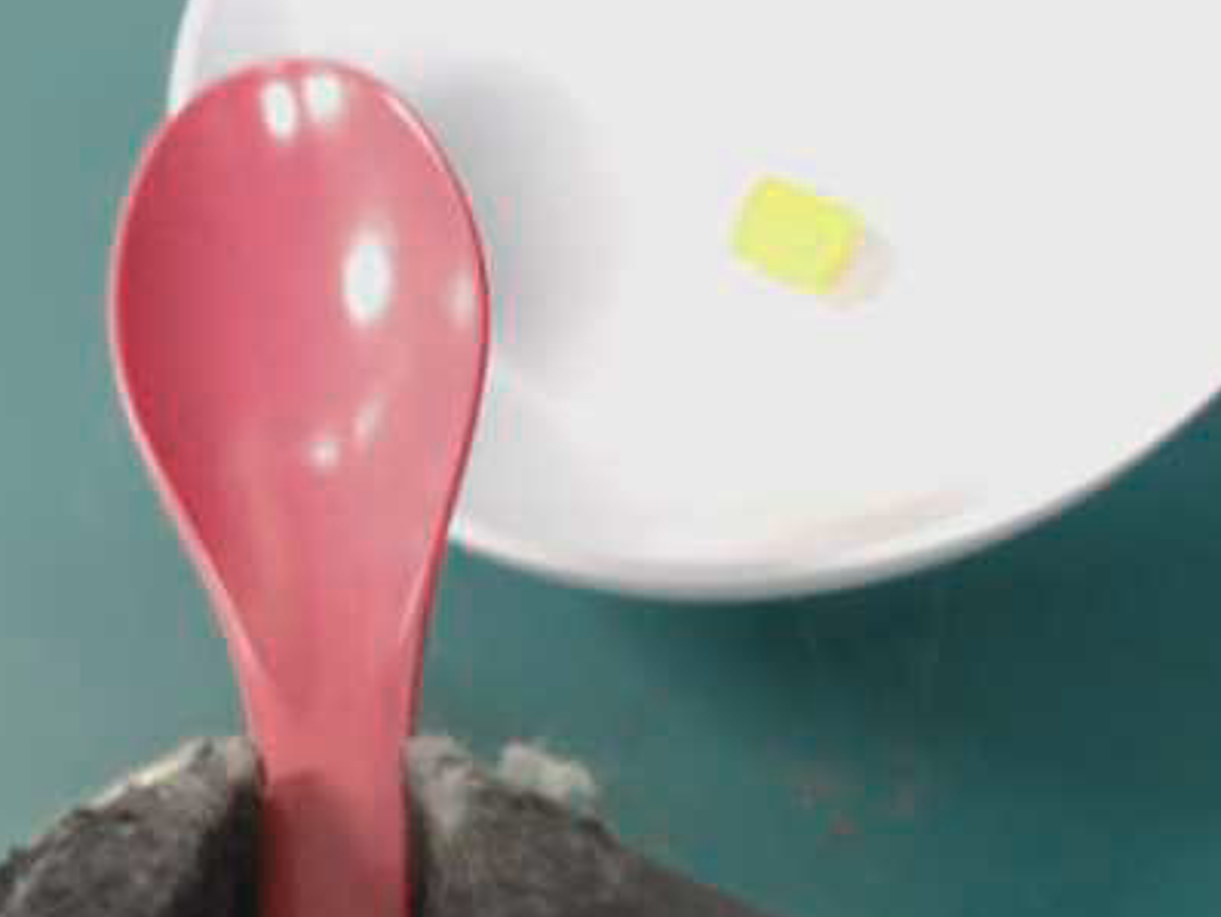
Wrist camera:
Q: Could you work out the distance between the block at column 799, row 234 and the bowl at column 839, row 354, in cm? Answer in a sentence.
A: A string stretched from the block at column 799, row 234 to the bowl at column 839, row 354 would measure 1.9 cm.
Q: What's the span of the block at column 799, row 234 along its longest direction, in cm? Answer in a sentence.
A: Along its longest axis, the block at column 799, row 234 measures 1.9 cm.
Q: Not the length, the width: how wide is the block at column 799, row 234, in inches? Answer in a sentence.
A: To grasp the block at column 799, row 234, the gripper must open about 0.5 in.
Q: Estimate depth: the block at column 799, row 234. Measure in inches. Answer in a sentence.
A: Measured from the camera, the block at column 799, row 234 is 11.0 in away.
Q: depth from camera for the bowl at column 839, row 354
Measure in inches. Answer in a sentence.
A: The distance between the lens and the bowl at column 839, row 354 is 11.3 in.
